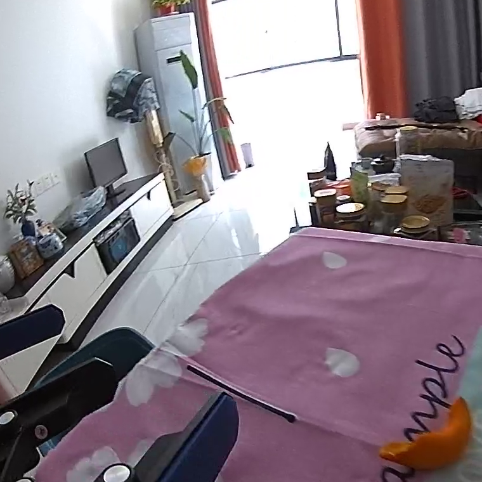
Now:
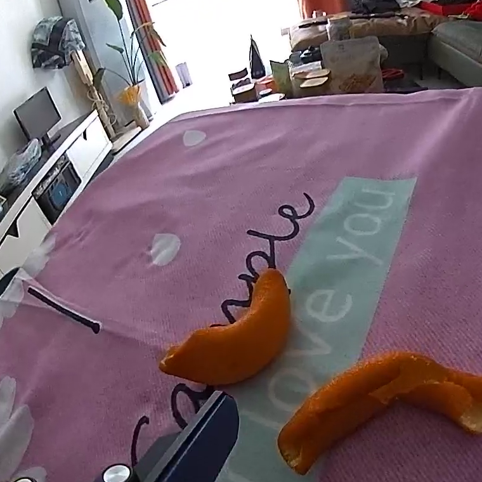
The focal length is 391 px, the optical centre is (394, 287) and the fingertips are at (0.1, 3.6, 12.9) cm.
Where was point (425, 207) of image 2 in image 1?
out of view
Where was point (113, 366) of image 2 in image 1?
[317, 450]
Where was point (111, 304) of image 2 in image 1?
[300, 401]
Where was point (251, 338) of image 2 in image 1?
[450, 442]
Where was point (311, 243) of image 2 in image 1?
[469, 377]
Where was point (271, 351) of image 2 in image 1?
[459, 450]
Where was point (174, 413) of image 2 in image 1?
out of view
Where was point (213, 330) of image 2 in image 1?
[425, 435]
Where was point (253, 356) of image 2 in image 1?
[450, 453]
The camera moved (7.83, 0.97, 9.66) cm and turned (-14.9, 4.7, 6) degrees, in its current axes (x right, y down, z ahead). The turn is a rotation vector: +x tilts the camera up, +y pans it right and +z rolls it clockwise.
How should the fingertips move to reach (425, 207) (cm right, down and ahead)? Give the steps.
In image 1: out of view, so can't triangulate
Depth by eye ≈ 20.9 cm
Right of the camera = (x - centre x) * depth / focal length = (425 - 394) * 20.9 / 391 = 1.7 cm
Down from the camera = (y - centre y) * depth / focal length = (207 - 287) * 20.9 / 391 = -4.3 cm
From the fingertips = (right, down, depth) - fingertips = (1.7, -4.3, 20.9) - (0.1, 3.6, 12.9) = (1.6, -7.9, 8.0) cm
If I closed now, would that point be between the fingertips? no
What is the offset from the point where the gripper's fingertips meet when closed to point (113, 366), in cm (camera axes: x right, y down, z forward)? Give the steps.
In image 1: (317, 450)
Lens distortion: too large to triangulate
Depth by eye ≈ 15.5 cm
Right of the camera ≈ -14.0 cm
Down from the camera ≈ 4.0 cm
From the fingertips = (right, down, depth) - fingertips = (-14.0, 4.0, 15.5) - (0.1, 3.6, 12.9) = (-14.1, 0.4, 2.6) cm
If I closed now, would that point be between the fingertips? no
